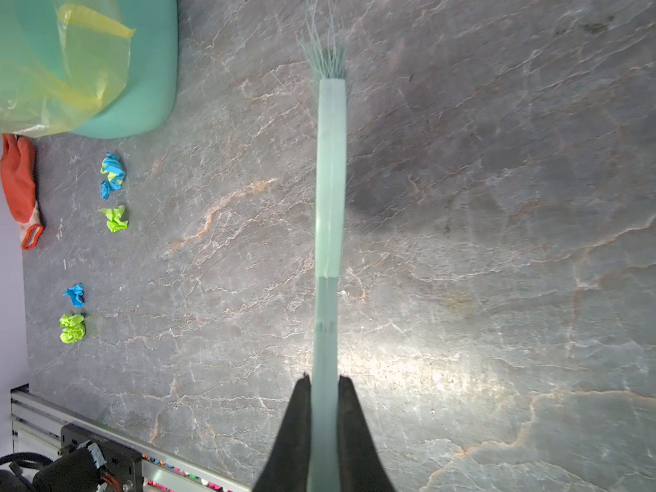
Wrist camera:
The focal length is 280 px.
Q1. how far the surface at (x=112, y=213) from the surface at (x=424, y=304)
A) 8 inches
B) 16 inches
A1. B)

Q2. What's the camera's distance to the surface at (x=607, y=42)?
A) 7 inches
B) 10 inches
A2. A)

Q3. The surface at (x=146, y=69) vs the surface at (x=112, y=213): is the first one nearer the camera?
A) Yes
B) No
A3. A)

Q4. Is the surface at (x=206, y=391) or is the surface at (x=591, y=31) the farther one from the camera?
A) the surface at (x=591, y=31)
B) the surface at (x=206, y=391)
A4. B)

Q5. depth of the surface at (x=541, y=264)
A) 28 inches
B) 14 inches
C) 7 inches
A5. C)

Q6. Depth of the surface at (x=424, y=304) from the viewer?
A) 9 inches
B) 5 inches
C) 3 inches
A6. A)

Q7. Determine the distance from the surface at (x=206, y=391) to the surface at (x=146, y=69).
A) 13 inches
B) 7 inches
A7. A)

